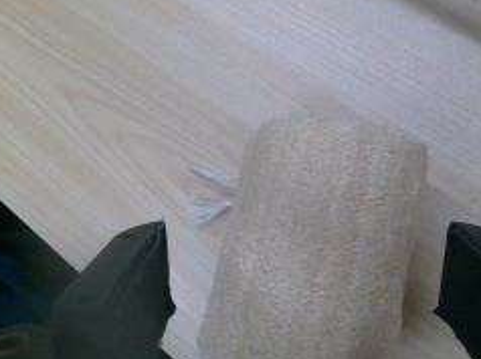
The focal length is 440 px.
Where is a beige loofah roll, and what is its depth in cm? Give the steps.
Location: (298, 339)
Opposite edges: (223, 245), (405, 273)
Size in pixels = √((405 − 223)² + (273 − 245)²) = 184 px
Actual size ≈ 5.4 cm
Depth = focal length × actual size ÷ size in pixels = 440 × 5.4 ÷ 184 = 12.9 cm
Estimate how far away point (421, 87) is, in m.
0.17
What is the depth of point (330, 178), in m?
0.12
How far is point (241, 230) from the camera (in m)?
0.13
